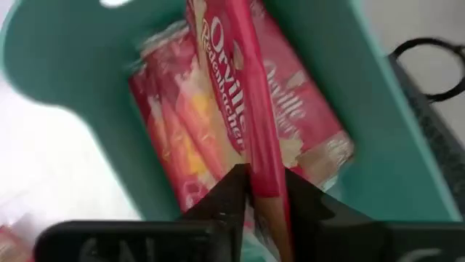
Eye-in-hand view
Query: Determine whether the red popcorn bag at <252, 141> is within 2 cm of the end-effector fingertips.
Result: No.
